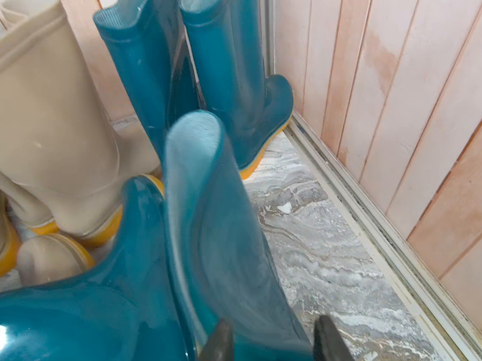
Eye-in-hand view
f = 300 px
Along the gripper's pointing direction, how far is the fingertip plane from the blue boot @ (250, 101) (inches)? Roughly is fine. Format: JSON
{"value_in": 13}
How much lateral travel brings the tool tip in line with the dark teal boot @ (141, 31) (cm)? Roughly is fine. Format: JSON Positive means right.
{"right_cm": -13}
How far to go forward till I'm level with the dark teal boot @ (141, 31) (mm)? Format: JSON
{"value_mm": 237}
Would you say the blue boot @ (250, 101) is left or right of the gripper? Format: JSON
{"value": "left"}
